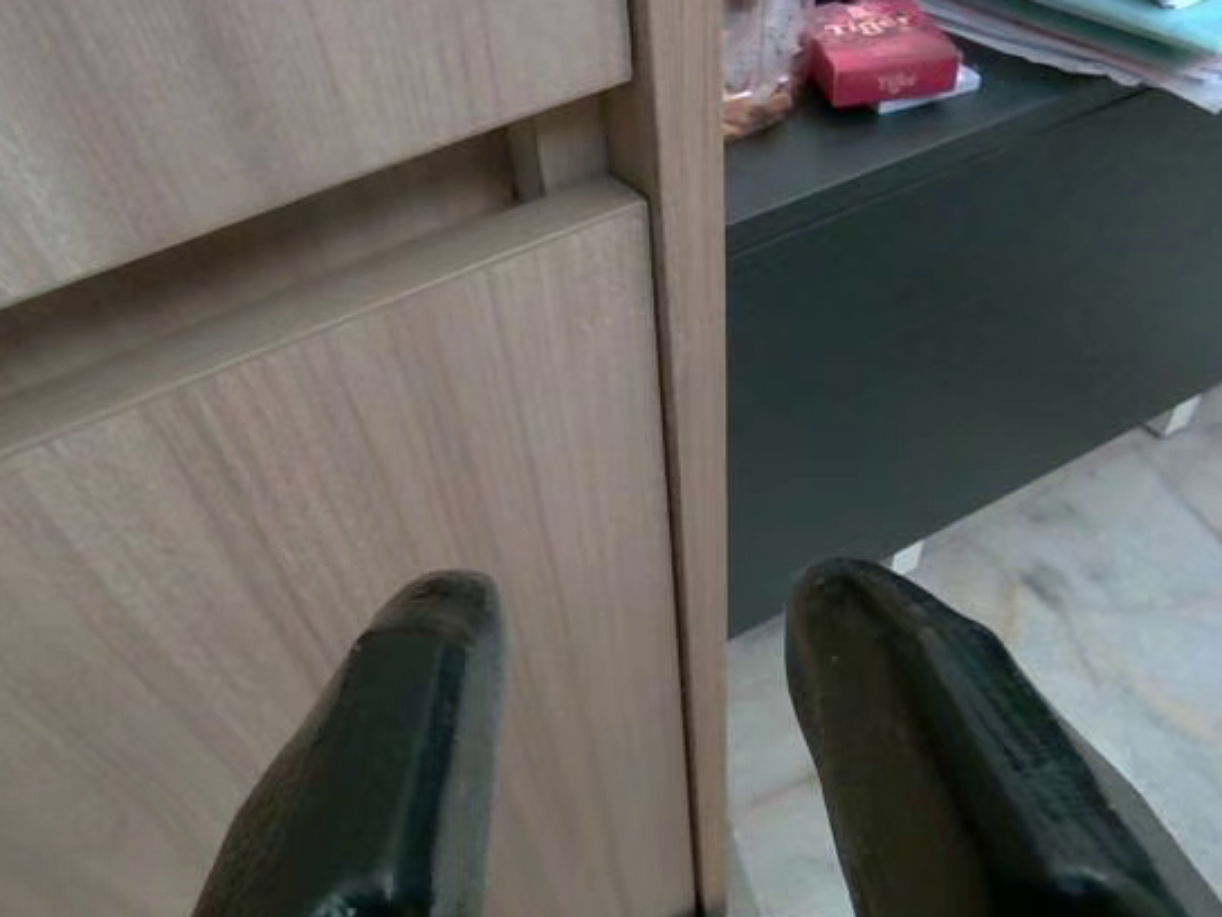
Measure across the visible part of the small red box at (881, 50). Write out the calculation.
True size ≈ 7.5 cm
Endpoints: (808, 60), (951, 42)
Apparent size = √((951 - 808)² + (60 - 42)²) = 144 px
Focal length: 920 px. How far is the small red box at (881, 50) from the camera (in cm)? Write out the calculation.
Distance from the camera = focal length × true size / apparent size = 920 × 7.5 / 144 = 47.9 cm
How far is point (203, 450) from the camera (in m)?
0.182
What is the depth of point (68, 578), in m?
0.185
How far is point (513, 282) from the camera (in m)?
0.194
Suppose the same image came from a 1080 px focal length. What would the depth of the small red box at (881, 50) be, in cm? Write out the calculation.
Distance from the camera = focal length × true size / apparent size = 1080 × 7.5 / 144 = 56.2 cm
